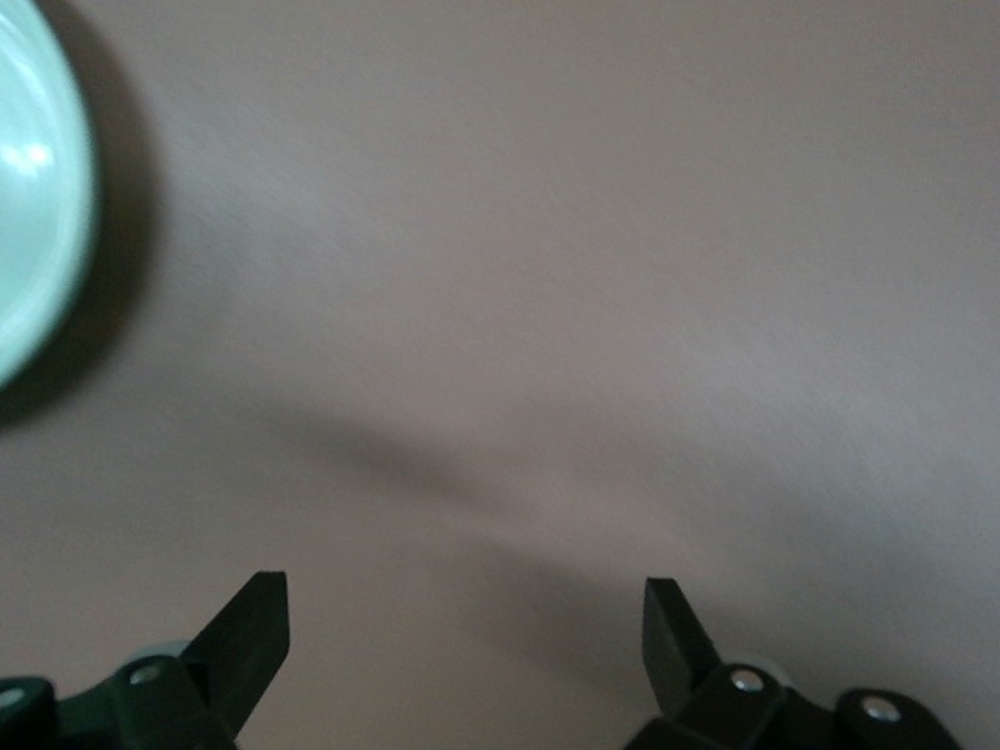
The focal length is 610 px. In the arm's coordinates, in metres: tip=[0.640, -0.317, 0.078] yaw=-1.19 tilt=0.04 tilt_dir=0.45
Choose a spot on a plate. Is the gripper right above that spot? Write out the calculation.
Plate: pixel (47, 141)
Spot straight below the gripper: (480, 523)
Offset right in the picture ≈ -0.160 m
Offset up in the picture ≈ 0.154 m
Picture right, in the arm's axes = (cos(yaw), sin(yaw)) = (cos(-1.19), sin(-1.19)) = (0.372, -0.928)
Picture up, in the arm's axes = (-sin(yaw), cos(yaw)) = (0.928, 0.372)
Move = offset right × picture right + offset up × picture up = -0.160 × (0.372, -0.928) + 0.154 × (0.928, 0.372) = (0.083, 0.206) m
Target = tip + move = (0.640, -0.317) + (0.083, 0.206) = (0.723, -0.111) m
Distance to move = √(0.083² + 0.206²) = 0.222 m
Lined up (within 0.02 m)? 0.222 ≥ 0.02, so no
